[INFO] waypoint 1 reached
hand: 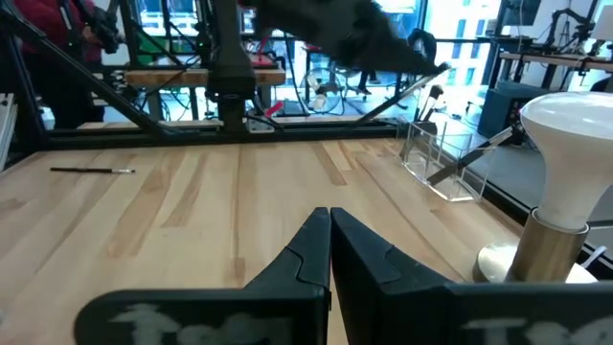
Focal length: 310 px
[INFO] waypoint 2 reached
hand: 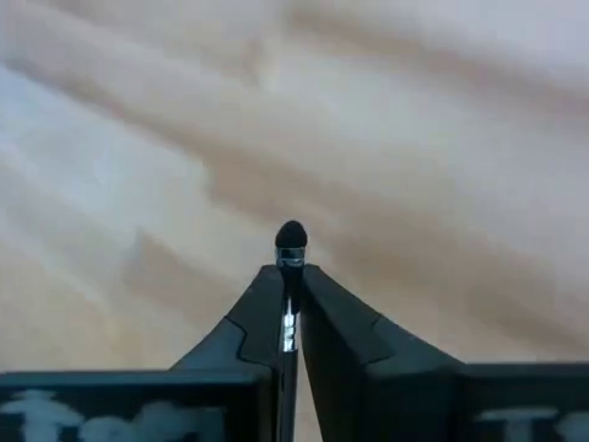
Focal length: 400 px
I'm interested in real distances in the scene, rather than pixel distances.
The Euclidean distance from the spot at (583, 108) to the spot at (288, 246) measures five inches.
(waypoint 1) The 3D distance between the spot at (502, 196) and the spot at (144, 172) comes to twenty-one inches.
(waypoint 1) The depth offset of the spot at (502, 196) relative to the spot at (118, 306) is fifteen inches.
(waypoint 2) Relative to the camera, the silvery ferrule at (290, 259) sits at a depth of four inches.
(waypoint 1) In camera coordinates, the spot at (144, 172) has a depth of twenty inches.
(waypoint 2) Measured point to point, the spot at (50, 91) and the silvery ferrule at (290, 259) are seven inches apart.
